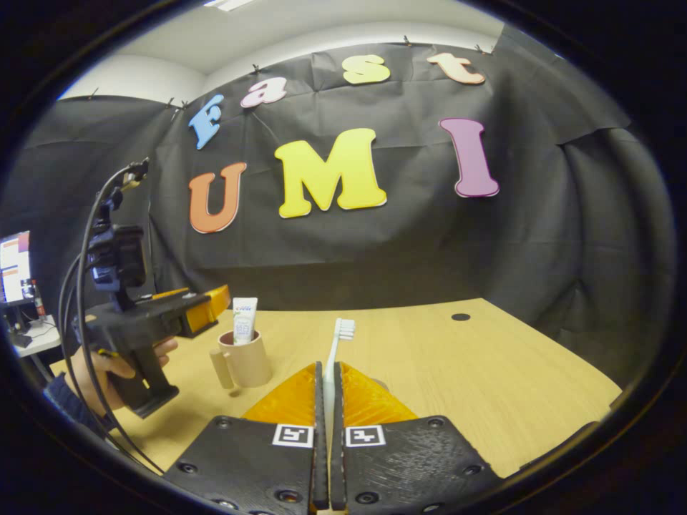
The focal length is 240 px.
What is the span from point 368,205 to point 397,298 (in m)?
0.35

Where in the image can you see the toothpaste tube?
(244,320)

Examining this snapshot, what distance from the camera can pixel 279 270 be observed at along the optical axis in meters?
0.77

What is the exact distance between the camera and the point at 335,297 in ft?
2.46

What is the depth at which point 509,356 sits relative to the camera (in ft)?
1.02

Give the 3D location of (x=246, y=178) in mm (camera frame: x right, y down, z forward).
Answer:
(-379, -358, 801)

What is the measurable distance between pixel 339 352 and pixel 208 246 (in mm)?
723

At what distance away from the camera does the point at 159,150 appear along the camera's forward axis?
0.87 m

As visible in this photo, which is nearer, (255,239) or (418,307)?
(418,307)

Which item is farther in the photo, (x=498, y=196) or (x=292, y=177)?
(x=292, y=177)

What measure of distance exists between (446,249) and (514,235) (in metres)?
0.25

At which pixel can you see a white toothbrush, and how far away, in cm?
(341, 328), 17.3 cm

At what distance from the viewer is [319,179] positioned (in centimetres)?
72.4

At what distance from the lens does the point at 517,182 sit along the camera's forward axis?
1.787ft

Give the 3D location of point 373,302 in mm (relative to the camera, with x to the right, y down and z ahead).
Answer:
(98, 168, 734)

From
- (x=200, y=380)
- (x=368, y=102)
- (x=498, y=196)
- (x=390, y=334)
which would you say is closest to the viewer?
(x=200, y=380)

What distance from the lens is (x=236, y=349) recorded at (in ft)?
0.97

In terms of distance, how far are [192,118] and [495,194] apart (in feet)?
4.99

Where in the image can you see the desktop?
[502,365]

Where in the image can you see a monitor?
(14, 266)

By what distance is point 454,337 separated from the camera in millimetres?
448
